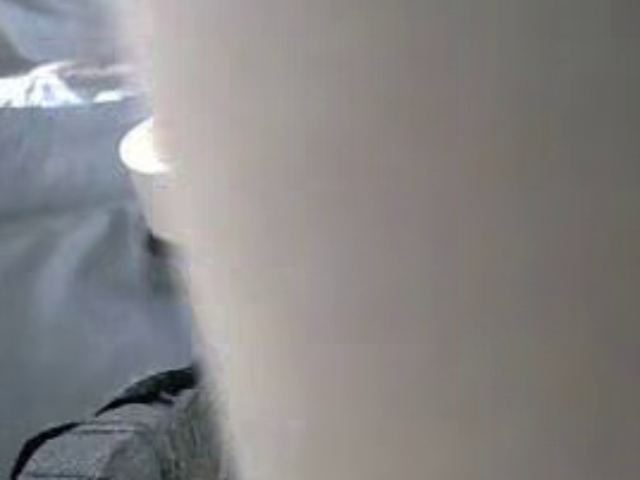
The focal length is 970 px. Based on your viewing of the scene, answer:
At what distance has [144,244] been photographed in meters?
0.376

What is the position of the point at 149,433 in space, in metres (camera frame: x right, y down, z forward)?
(-0.014, 0.016, 0.084)

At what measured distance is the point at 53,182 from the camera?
0.427 meters

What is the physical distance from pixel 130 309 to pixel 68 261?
0.139ft

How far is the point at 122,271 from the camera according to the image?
36.5 centimetres

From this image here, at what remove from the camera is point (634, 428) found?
4.9 cm

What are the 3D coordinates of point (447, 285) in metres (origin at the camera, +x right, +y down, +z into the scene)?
(0.006, 0.002, 0.047)

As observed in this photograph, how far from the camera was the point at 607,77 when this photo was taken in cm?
3.8

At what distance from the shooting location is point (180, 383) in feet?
0.308

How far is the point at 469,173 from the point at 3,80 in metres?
0.526

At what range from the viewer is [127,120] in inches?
18.50

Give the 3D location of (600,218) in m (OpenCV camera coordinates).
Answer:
(0.012, -0.001, 0.041)

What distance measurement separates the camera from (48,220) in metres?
0.401

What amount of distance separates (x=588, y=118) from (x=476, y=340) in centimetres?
1.4

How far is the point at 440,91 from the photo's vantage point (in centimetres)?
4.2
